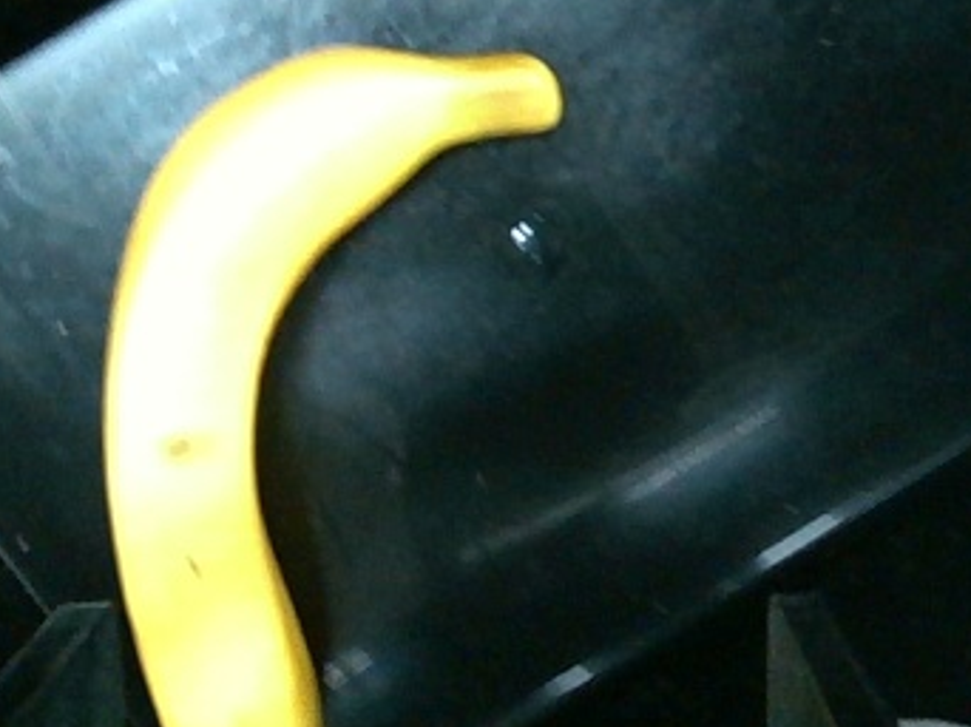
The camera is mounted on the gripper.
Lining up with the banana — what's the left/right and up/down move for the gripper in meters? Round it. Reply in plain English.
It needs 0.03 m left and 0.07 m up.
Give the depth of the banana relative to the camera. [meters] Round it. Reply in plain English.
Around 0.23 m.
